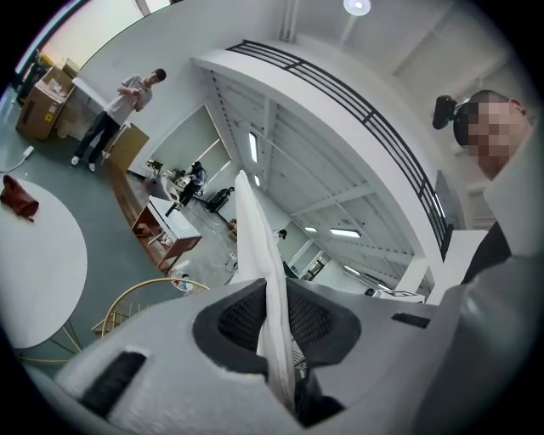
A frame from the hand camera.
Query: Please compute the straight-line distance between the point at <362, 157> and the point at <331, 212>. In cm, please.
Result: ~237.9 centimeters
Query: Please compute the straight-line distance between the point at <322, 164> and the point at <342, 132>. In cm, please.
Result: ~100.5 centimeters
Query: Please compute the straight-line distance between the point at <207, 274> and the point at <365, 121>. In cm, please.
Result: ~376.6 centimeters
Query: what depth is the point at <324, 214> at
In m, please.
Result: 3.862 meters.
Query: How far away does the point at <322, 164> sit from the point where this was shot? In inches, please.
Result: 85.1 inches from the camera.
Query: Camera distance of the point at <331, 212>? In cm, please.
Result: It's 337.9 centimeters away.
